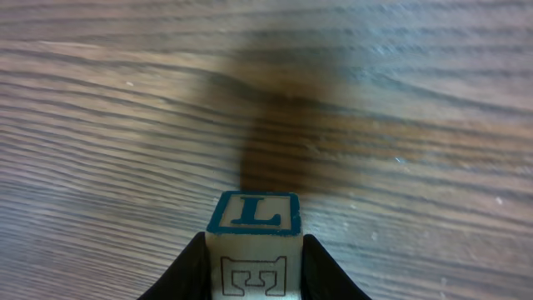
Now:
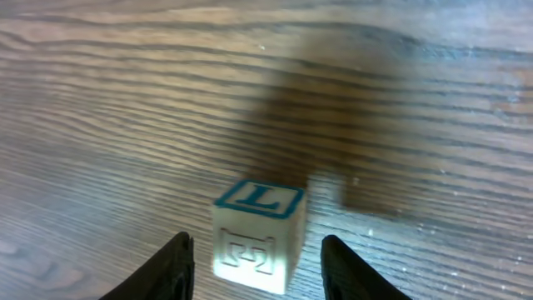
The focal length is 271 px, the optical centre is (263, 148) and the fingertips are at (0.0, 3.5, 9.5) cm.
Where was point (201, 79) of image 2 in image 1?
[77, 108]
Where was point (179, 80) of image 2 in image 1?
[55, 108]
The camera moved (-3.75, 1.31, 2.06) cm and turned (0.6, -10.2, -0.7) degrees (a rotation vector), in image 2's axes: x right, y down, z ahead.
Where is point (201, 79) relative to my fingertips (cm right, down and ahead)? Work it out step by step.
In image 1: (77, 108)
Lens distortion: small
Corrected for the turn = (77, 108) rotated by (-0.6, 10.2, 0.7) degrees = (141, 113)
Shift in x = 141 − 201 = -60 px
Pixels from centre = 141 − 263 = -122 px
Depth = (focal length × move right − pixels from centre × move ahead) ÷ shift = (271 × (-3.75) − (-122) × 2.06) ÷ (-60) = (-1016.25 − (-251.32)) ÷ (-60) = -764.93 ÷ (-60) = 12.7 cm
Right of the camera = (x − centre x) × depth ÷ focal length = (201 − 263) × 12.7 ÷ 271 = -2.9 cm
Down from the camera = (y − centre y) × depth ÷ focal length = (79 − 148) × 12.7 ÷ 271 = -3.2 cm
From the fingertips = (right, down, depth) − fingertips = (-2.9, -3.2, 12.7) − (0.0, 3.5, 9.5) = (-2.9, -6.7, 3.2) cm
Is that point where the fingertips would close? no
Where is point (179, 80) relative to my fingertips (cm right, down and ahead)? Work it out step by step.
In image 1: (55, 108)
Lens distortion: small
Corrected for the turn = (55, 108) rotated by (-0.6, 10.2, 0.7) degrees = (124, 113)
Shift in x = 124 − 179 = -55 px
Pixels from centre = 124 − 263 = -139 px
Depth = (focal length × move right − pixels from centre × move ahead) ÷ shift = (271 × (-3.75) − (-139) × 2.06) ÷ (-55) = (-1016.25 − (-286.34)) ÷ (-55) = -729.91 ÷ (-55) = 13.3 cm
Right of the camera = (x − centre x) × depth ÷ focal length = (179 − 263) × 13.3 ÷ 271 = -4.1 cm
Down from the camera = (y − centre y) × depth ÷ focal length = (80 − 148) × 13.3 ÷ 271 = -3.3 cm
From the fingertips = (right, down, depth) − fingertips = (-4.1, -3.3, 13.3) − (0.0, 3.5, 9.5) = (-4.1, -6.8, 3.8) cm
Is that point where the fingertips would close? no
